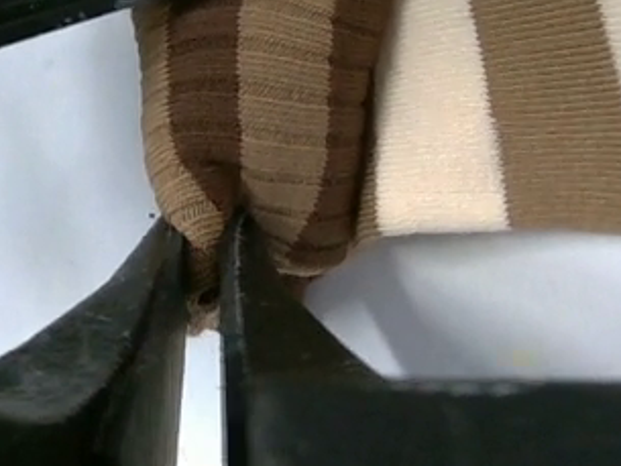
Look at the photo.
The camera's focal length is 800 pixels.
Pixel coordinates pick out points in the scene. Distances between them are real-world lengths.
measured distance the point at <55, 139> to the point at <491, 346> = 15.0 cm
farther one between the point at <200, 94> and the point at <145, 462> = the point at <200, 94>
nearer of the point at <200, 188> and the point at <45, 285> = the point at <200, 188>
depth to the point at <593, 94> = 11.7 cm
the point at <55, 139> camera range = 23.5 cm
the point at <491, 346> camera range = 14.2 cm
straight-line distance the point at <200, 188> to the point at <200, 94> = 1.6 cm
